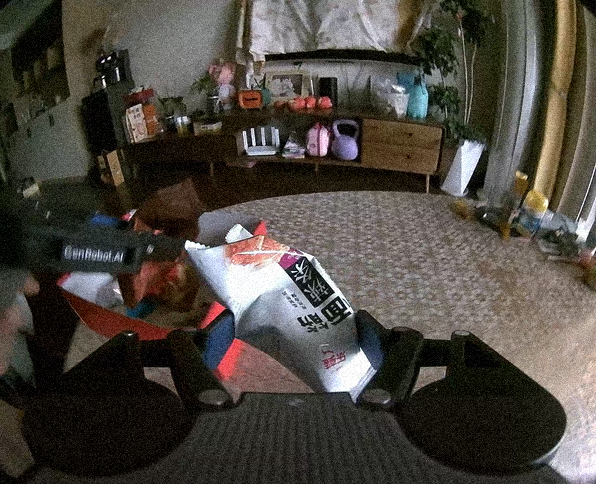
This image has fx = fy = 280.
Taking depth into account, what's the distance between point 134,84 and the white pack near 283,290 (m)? 2.79
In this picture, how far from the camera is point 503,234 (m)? 0.51
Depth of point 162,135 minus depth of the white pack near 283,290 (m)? 1.82
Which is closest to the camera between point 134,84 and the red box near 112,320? red box near 112,320
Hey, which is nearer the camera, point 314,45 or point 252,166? point 314,45
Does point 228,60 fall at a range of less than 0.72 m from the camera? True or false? false
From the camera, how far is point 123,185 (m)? 2.10
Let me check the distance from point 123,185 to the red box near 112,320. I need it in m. 2.31
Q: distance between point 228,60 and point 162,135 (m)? 0.80
